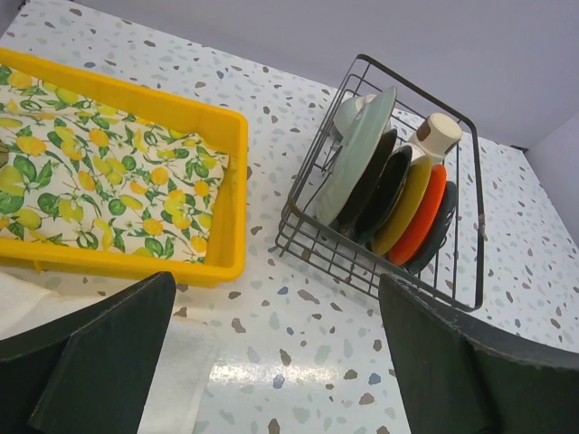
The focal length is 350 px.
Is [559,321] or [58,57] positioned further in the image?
[559,321]

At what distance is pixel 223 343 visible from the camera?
372 millimetres

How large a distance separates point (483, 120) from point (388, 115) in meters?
0.657

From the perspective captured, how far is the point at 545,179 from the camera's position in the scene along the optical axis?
92.3 cm

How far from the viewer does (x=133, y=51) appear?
559 mm

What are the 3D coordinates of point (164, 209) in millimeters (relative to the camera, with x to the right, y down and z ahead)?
(-150, -12, 402)

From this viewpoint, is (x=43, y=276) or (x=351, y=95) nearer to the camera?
(x=43, y=276)

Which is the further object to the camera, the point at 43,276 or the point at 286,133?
the point at 286,133

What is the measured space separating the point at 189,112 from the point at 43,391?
17.32 inches

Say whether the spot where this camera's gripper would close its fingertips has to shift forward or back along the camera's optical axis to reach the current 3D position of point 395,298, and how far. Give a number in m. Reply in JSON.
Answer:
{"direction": "back", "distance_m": 0.025}

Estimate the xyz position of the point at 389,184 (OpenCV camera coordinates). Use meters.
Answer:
(0.114, -0.042, 0.426)

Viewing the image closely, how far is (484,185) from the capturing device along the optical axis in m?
0.758

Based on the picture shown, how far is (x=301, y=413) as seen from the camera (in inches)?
14.30

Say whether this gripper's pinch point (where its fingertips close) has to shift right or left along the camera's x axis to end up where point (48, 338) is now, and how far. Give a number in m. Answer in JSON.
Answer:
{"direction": "left", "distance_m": 0.046}

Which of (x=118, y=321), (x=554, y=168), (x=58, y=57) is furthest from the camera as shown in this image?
(x=554, y=168)

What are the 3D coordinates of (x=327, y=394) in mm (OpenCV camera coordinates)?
(36, 192, 385)

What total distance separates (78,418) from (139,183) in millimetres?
357

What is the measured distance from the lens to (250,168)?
1.705ft

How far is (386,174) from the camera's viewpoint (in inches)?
17.37

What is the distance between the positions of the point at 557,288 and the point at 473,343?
751mm

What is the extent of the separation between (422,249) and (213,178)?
11.20 inches

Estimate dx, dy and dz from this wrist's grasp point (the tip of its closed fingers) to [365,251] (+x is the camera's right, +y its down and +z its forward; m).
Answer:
(0.083, 0.009, 0.226)

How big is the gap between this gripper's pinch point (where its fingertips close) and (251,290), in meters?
0.278

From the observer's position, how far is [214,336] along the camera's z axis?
35.6 cm

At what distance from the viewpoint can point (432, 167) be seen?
46.0cm

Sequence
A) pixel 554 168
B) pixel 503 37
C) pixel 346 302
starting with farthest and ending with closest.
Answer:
pixel 554 168 > pixel 503 37 > pixel 346 302
